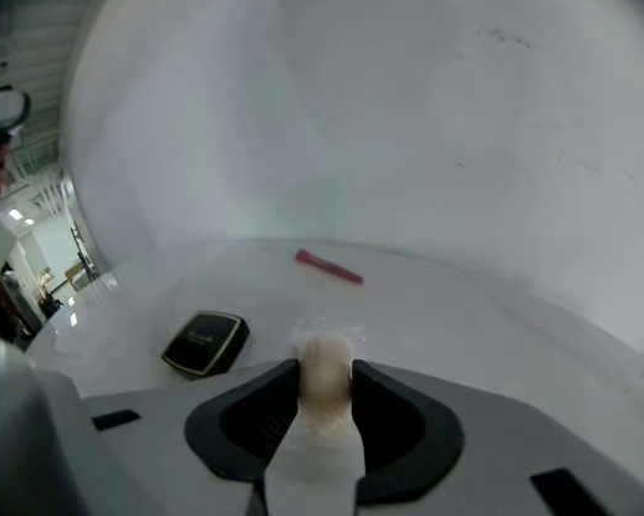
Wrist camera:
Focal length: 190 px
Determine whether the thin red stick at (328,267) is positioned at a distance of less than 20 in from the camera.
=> Yes.
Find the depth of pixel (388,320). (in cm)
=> Roughly 17.3 cm.
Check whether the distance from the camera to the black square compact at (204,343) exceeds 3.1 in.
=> Yes.
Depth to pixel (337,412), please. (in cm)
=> Roughly 8.8 cm.
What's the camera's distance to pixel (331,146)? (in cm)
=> Roughly 25.3 cm.
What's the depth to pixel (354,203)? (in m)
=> Roughly 0.283 m.
